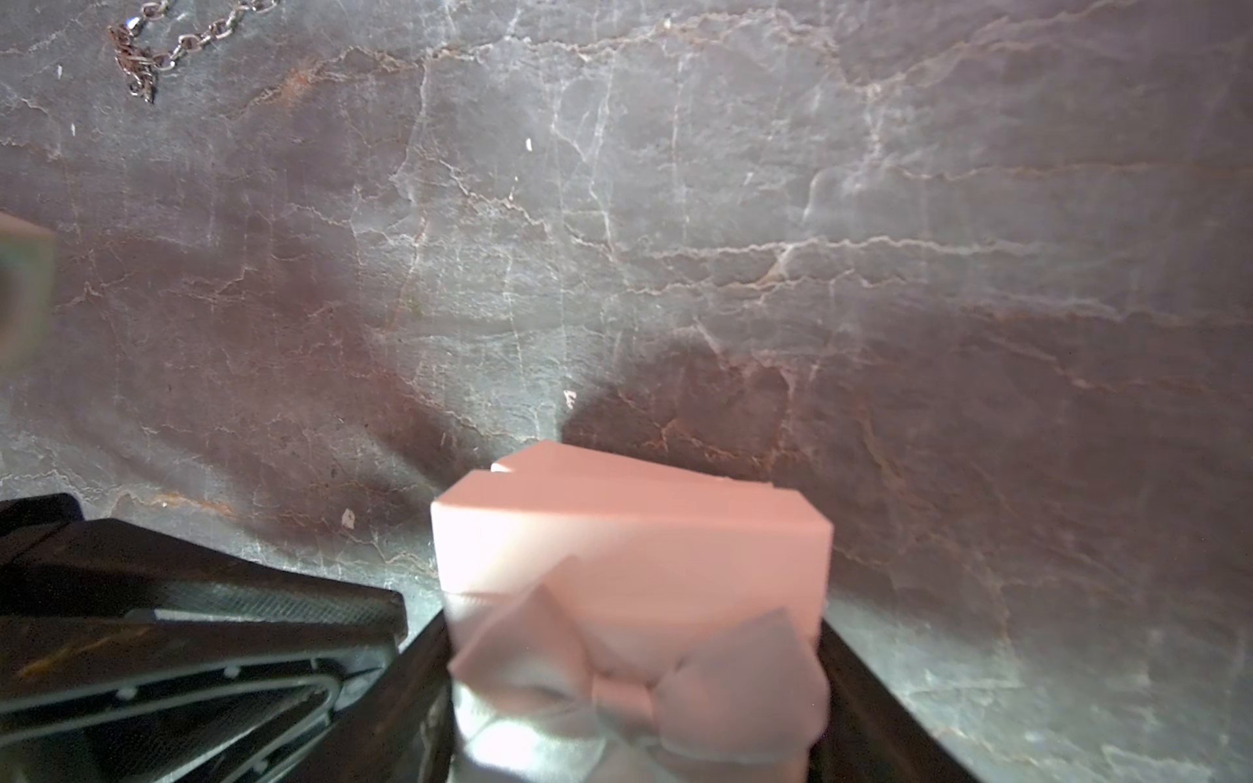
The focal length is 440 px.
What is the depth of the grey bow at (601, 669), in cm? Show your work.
True span: about 6.3 cm
Endpoints: (456, 655), (828, 693)
Span in the image = sqrt((828 - 456)^2 + (693 - 655)^2) = 374 px
Depth = focal length * true span / span in the image = 440 * 6.3 / 374 = 7.4 cm
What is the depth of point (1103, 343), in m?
0.105
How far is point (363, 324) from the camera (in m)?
0.167
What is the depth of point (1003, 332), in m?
0.111
